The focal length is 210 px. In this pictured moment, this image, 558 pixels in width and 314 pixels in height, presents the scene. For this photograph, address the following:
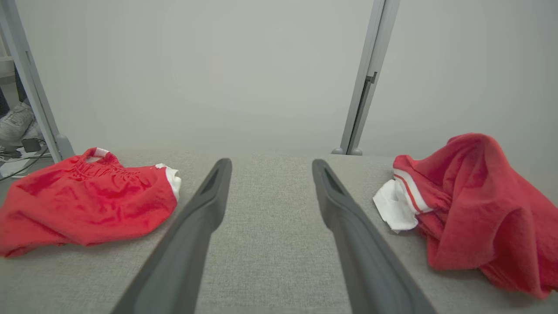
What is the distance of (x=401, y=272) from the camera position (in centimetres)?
5.6

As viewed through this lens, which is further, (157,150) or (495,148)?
(157,150)

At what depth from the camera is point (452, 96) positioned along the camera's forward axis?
675 mm

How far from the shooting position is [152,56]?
61.3 cm

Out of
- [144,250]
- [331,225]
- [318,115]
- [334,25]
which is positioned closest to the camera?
[331,225]

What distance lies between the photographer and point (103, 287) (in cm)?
18.5

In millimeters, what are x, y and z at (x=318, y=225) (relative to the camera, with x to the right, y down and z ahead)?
(49, 91, 261)

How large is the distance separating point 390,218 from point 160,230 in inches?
10.95

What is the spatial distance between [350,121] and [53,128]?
103.7 cm

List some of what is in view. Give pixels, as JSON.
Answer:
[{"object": "shoe", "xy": [15, 122]}]

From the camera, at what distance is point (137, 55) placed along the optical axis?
2.007 ft

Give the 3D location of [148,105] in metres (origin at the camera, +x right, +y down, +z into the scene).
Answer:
(-0.421, -0.147, 0.685)

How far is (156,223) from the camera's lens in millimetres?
233

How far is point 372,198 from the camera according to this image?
1.008 ft

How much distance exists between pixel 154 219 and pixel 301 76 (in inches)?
21.69

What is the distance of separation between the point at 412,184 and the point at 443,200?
1.82 inches

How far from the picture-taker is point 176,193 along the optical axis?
24.1 cm

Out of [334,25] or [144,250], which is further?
[334,25]
